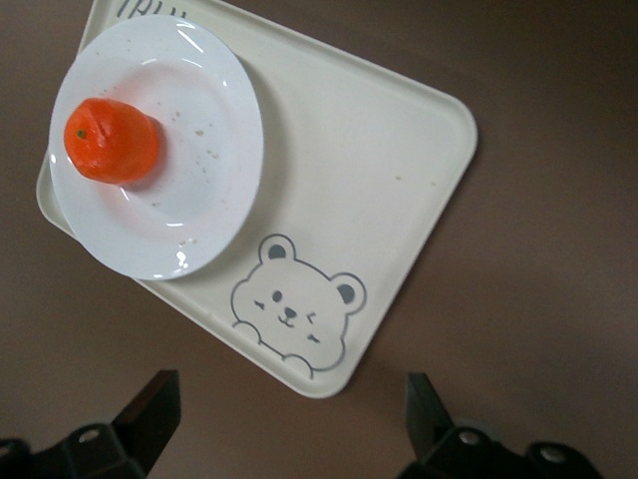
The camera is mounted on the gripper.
Of the two, the spot at pixel (387, 321) and the spot at pixel (81, 349), which is closest to the camera?

the spot at pixel (387, 321)

How far is the spot at pixel (505, 166) from the spot at pixel (387, 321)?

approximately 5.9 in

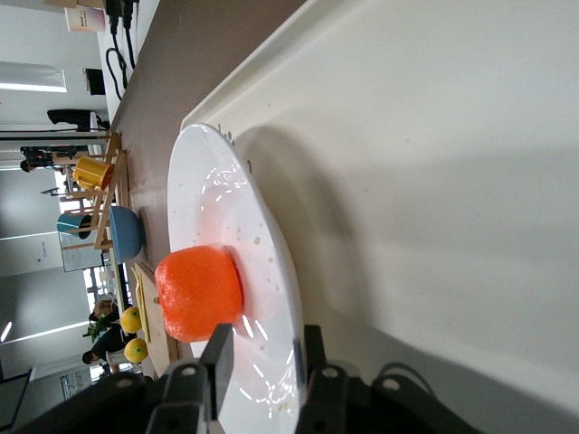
Of the two, the spot at pixel (436, 75) and the spot at pixel (221, 263), which is closest to the camera?

the spot at pixel (436, 75)

How far is the spot at pixel (428, 49) from the spot at pixel (359, 385)?

approximately 4.5 in

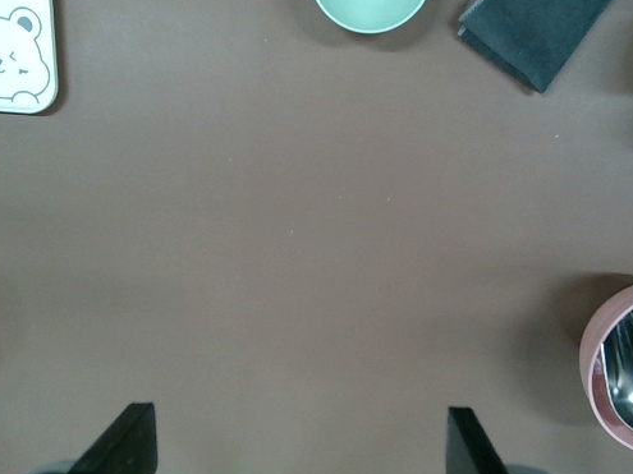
Of the two, the spot at pixel (113, 322) and the spot at pixel (461, 87), which is closest to the camera?

the spot at pixel (461, 87)

How far is the spot at pixel (596, 228) from the spot at pixel (349, 95)?

approximately 12.5 in

